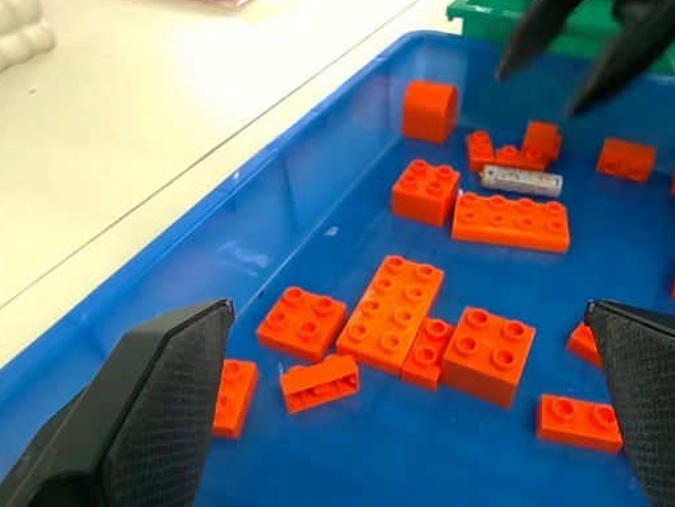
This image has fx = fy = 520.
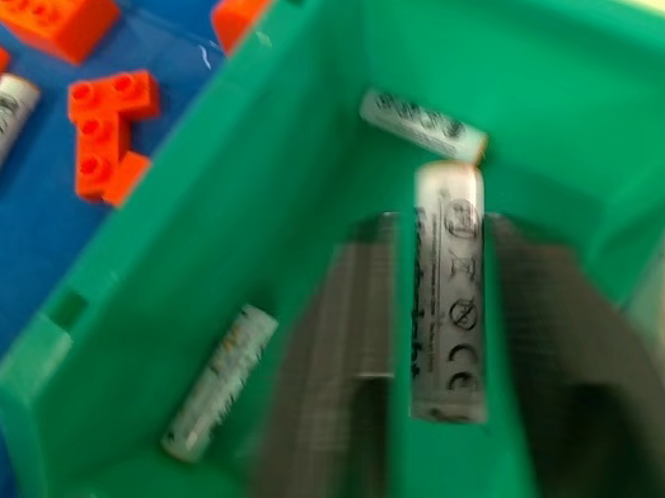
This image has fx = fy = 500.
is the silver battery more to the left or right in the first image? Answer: right
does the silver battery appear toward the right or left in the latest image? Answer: left
